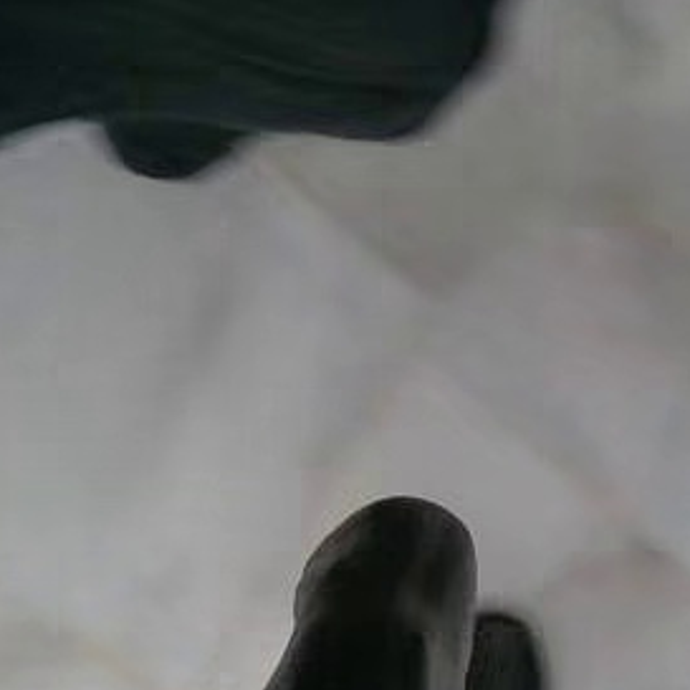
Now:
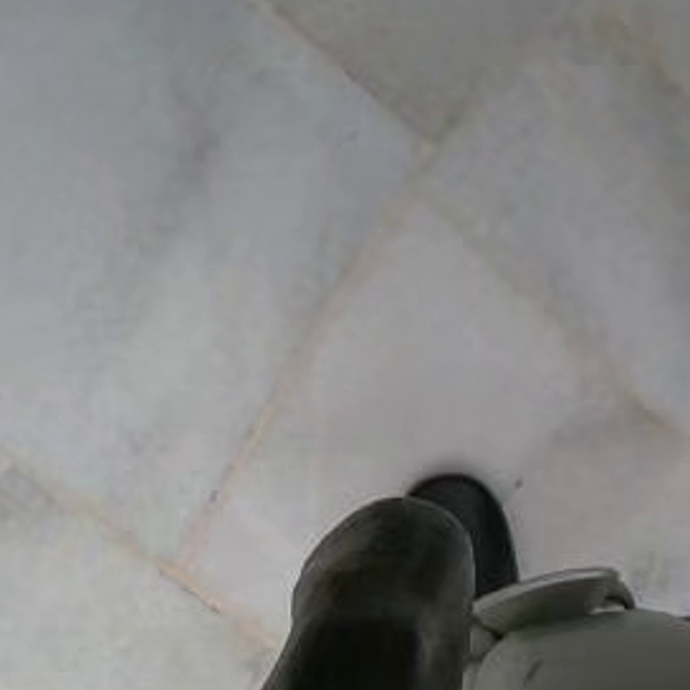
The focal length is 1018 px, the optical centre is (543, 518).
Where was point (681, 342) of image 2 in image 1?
[682, 482]
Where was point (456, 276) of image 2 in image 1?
[463, 424]
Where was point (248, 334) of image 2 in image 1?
[262, 484]
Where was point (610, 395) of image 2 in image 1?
[614, 535]
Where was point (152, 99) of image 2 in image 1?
[172, 263]
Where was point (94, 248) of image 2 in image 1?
[114, 404]
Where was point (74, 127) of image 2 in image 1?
[97, 290]
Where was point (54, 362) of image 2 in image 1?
[73, 514]
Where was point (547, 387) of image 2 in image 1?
[552, 529]
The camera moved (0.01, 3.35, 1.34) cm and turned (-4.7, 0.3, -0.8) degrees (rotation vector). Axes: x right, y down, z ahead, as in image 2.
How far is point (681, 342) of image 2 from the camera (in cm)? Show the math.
In image 1: (682, 482)
Lens distortion: small
Without the rotation = (682, 482) rotated by (4.7, -0.3, 0.8) degrees = (678, 400)
Shift in y = 400 − 342 = 58 px
Pixels from centre = 400 − 518 = -118 px
Depth = (focal length × move down − pixels from centre × move ahead) ÷ shift = (1018 × 3.35 − (-118) × 1.34) ÷ 58 = (3410.3 − (-158.12)) ÷ 58 = 3568.42 ÷ 58 = 61.5 cm
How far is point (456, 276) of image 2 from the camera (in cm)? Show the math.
In image 1: (463, 424)
Lens distortion: small
Without the rotation = (463, 424) rotated by (4.7, -0.3, 0.8) degrees = (459, 338)
Shift in y = 338 − 276 = 62 px
Pixels from centre = 338 − 518 = -180 px
Depth = (focal length × move down − pixels from centre × move ahead) ÷ shift = (1018 × 3.35 − (-180) × 1.34) ÷ 62 = (3410.3 − (-241.2)) ÷ 62 = 3651.5 ÷ 62 = 58.9 cm
